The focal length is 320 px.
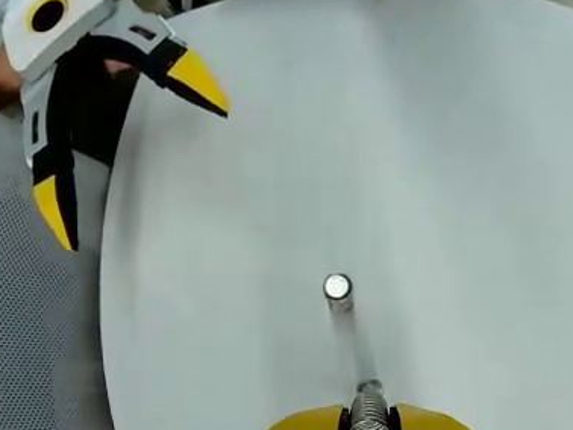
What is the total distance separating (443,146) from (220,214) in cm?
18.9

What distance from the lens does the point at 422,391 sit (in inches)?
6.68

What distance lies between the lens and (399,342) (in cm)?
18.6

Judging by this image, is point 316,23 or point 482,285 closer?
point 482,285

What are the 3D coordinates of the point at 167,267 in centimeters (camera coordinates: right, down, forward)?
(-9.6, 3.8, 24.3)

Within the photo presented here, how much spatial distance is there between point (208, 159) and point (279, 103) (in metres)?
0.082

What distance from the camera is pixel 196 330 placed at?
217mm

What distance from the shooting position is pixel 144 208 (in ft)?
0.891

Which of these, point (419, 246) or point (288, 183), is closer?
point (419, 246)

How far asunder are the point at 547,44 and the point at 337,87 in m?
0.326

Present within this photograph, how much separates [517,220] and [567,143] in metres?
0.127

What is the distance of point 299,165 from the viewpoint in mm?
256

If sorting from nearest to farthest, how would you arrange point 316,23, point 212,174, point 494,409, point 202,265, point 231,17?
point 494,409
point 202,265
point 212,174
point 316,23
point 231,17

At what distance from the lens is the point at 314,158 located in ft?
0.840

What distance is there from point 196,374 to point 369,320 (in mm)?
130

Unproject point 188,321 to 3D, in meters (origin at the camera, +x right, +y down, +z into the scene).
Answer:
(-0.075, 0.075, 0.221)

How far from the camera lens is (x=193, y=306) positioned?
0.225 metres

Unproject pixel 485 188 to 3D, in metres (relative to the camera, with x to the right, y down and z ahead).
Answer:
(0.155, -0.026, 0.219)

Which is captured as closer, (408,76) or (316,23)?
(408,76)

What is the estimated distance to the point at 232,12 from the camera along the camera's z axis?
391 millimetres

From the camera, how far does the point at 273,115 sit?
0.284m

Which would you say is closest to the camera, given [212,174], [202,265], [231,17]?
[202,265]

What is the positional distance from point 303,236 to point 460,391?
15.4 centimetres
